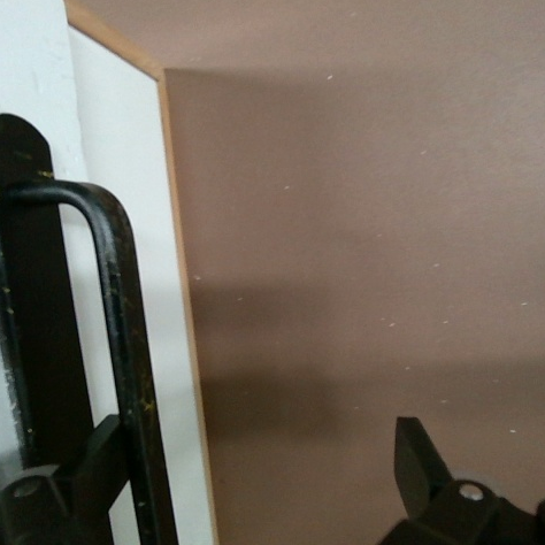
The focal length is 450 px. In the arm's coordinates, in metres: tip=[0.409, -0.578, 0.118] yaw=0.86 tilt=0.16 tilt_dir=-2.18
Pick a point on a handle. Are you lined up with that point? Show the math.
Handle: at (119, 338)
Where the gripper would land: (308, 348)
Offset right in the image ~ -0.033 m
Offset up in the image ~ 0.048 m
Image right, in the arm's axes = (cos(yaw), sin(yaw)) = (cos(0.86), sin(0.86)) = (0.652, 0.758)
Image up, in the arm's axes = (-sin(yaw), cos(yaw)) = (-0.758, 0.652)
Move = offset right * image right + offset up * image up = -0.033 * (0.652, 0.758) + 0.048 * (-0.758, 0.652) = (-0.058, 0.006) m
Goal = tip + move = (0.409, -0.578) + (-0.058, 0.006) = (0.351, -0.572) m
Length of the move = sqrt((-0.058)**2 + 0.006**2) = 0.058 m
Lined up (within 0.02 m)? 0.058 >= 0.02, so no
